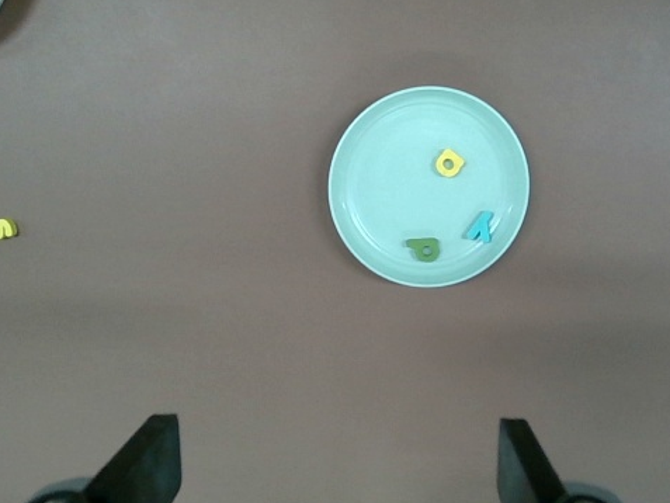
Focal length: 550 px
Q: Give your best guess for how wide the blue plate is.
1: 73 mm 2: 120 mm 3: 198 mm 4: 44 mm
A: 3
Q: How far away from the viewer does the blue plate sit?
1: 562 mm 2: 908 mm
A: 1
